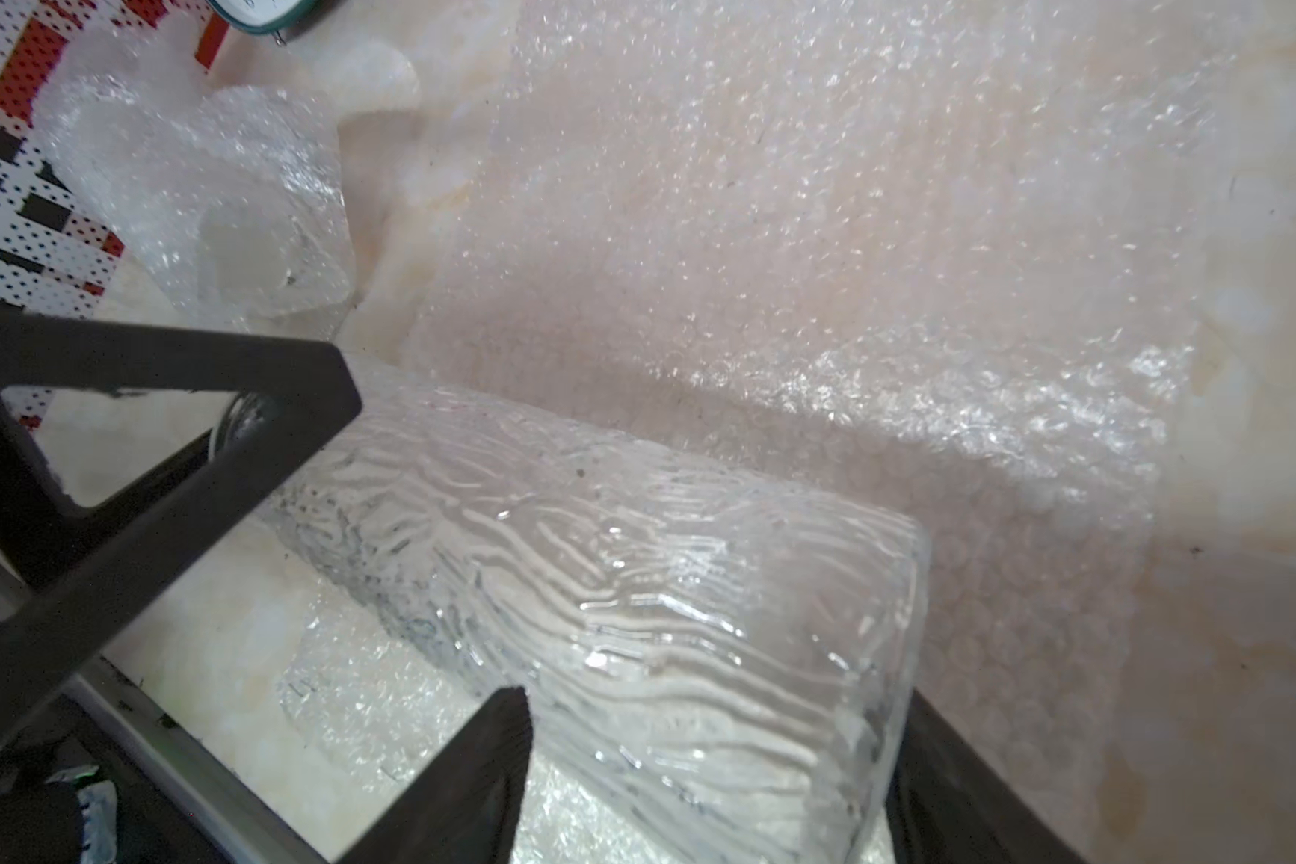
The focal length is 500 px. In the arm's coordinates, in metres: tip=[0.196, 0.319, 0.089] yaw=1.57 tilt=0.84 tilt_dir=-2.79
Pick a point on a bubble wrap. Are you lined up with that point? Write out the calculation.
Bubble wrap: pixel (822, 241)
Going straight down, the gripper lands at: (784, 680)
Offset right in the picture ~ 0.024 m
Offset up in the picture ~ 0.149 m
Picture right, in the arm's axes = (cos(yaw), sin(yaw)) = (cos(1.57), sin(1.57)) = (0.001, 1.000)
Picture up, in the arm's axes = (-sin(yaw), cos(yaw)) = (-1.000, 0.001)
Move = offset right * picture right + offset up * picture up = 0.024 * (0.001, 1.000) + 0.149 * (-1.000, 0.001) = (-0.149, 0.024) m
Goal = tip + move = (0.196, 0.319) + (-0.149, 0.024) = (0.047, 0.343) m
Distance to move = sqrt((-0.149)**2 + 0.024**2) = 0.151 m
Lined up (within 0.02 m)? 0.151 >= 0.02, so no
